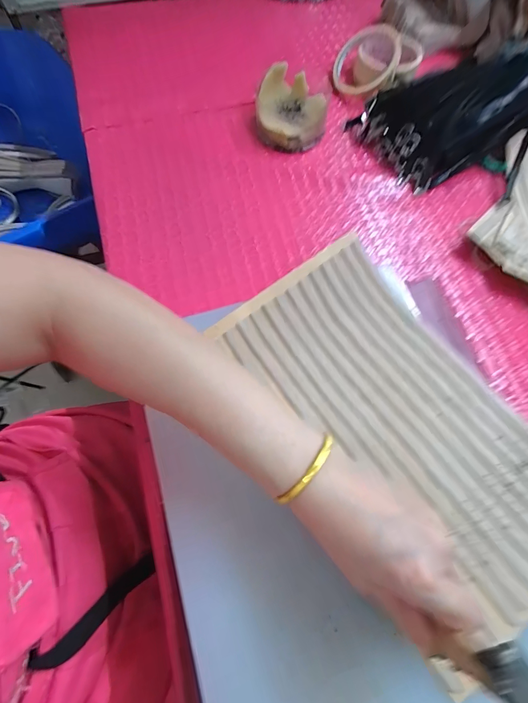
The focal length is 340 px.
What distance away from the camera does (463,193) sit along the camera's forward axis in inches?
16.93

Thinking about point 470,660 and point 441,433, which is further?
point 441,433

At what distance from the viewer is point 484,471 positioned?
0.266 meters

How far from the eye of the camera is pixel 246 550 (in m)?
0.264

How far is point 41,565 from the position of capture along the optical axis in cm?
24.1

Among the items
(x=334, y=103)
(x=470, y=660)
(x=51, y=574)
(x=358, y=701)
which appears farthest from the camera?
(x=334, y=103)

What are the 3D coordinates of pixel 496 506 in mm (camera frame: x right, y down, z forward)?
(176, 117, 256)

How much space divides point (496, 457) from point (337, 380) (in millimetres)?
137

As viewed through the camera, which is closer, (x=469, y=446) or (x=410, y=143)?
(x=469, y=446)

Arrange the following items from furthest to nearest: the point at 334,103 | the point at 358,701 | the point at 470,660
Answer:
the point at 334,103
the point at 358,701
the point at 470,660

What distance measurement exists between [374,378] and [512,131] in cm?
39.0

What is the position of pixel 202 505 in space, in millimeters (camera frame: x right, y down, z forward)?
(-50, 124, 274)

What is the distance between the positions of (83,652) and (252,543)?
0.177 m

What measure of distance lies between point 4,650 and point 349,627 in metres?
0.208

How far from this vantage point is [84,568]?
305mm

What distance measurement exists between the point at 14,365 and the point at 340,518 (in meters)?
0.211

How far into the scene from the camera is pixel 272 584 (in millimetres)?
252

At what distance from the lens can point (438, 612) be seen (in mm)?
167

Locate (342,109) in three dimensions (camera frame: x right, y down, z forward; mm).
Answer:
(113, -347, 486)

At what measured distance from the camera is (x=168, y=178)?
0.423 m

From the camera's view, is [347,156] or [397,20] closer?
[347,156]

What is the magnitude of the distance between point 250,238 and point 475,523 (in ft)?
1.137

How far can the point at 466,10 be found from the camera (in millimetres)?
503
